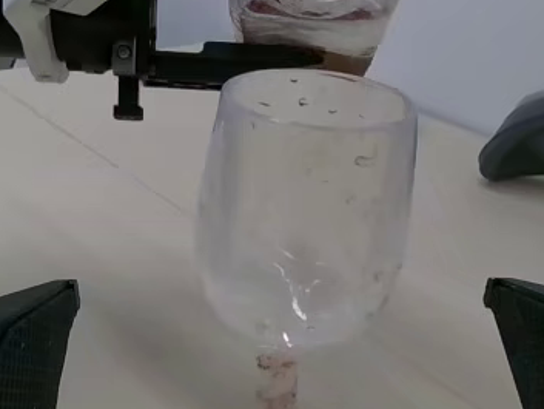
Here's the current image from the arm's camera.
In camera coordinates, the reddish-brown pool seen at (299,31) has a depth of 21.9 cm.
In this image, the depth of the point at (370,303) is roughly 20.3 cm.
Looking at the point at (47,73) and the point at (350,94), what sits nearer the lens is the point at (350,94).
